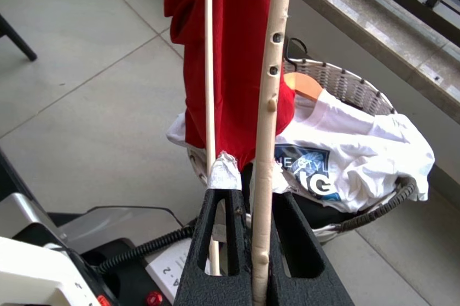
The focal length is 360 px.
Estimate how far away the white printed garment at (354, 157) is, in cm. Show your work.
Physical span ≈ 17.9 cm
Edge pixels: (338, 210), (368, 114)
Span in pixels = √((368 − 338)² + (210 − 114)²) = 101 px
Depth = focal length × physical span / span in pixels = 360 × 17.9 / 101 = 63.8 cm
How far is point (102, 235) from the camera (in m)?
0.681
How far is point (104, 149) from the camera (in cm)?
103.3
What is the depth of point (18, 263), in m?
0.317
